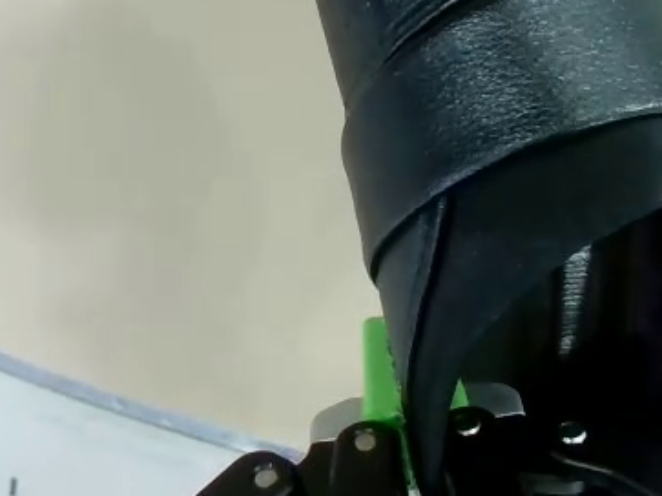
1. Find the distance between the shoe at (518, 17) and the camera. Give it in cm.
8.7 centimetres
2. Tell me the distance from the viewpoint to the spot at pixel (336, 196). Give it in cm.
34.4 centimetres
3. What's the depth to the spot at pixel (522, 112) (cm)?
8.5 centimetres
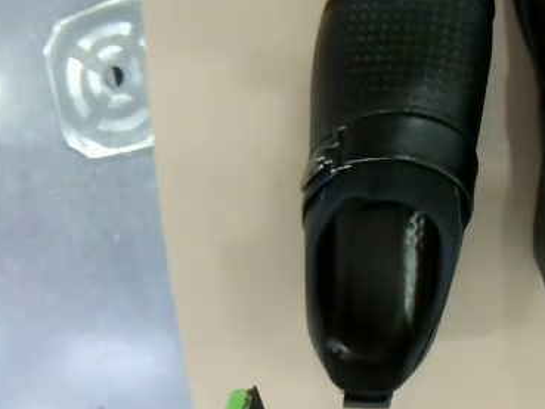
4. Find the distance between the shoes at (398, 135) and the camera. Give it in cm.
21.5 centimetres
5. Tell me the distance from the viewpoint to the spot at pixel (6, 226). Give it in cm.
149.9 centimetres
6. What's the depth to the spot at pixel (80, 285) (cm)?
149.5 centimetres
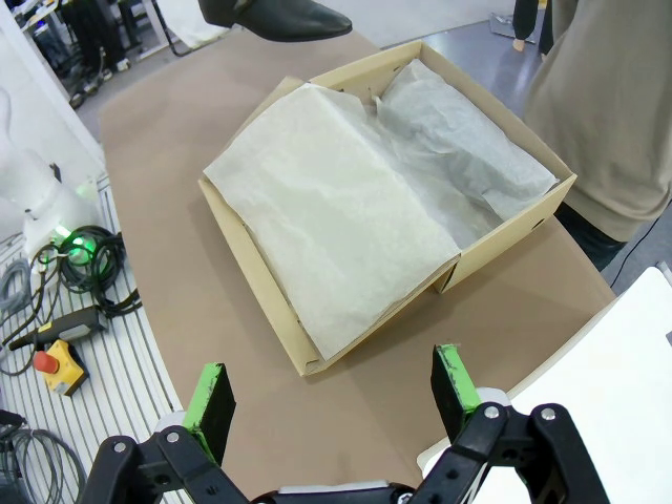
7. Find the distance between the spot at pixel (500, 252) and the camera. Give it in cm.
48.7 centimetres
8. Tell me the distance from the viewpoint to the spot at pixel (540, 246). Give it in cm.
49.7 centimetres
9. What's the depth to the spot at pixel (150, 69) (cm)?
229.2 centimetres
